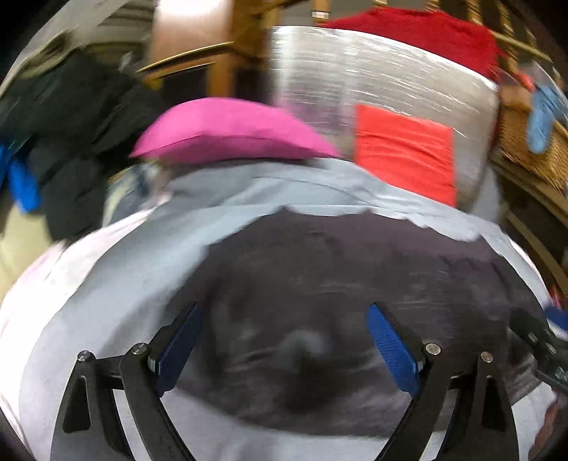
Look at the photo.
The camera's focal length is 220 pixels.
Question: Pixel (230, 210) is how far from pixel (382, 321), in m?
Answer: 0.35 meters

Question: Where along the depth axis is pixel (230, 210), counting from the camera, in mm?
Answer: 397 millimeters

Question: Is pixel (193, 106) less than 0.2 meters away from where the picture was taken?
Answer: no

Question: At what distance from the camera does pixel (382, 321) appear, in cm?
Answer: 9 centimeters

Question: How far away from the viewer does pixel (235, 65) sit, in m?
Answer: 0.59 meters

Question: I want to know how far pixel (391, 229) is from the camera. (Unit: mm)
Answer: 311 millimeters

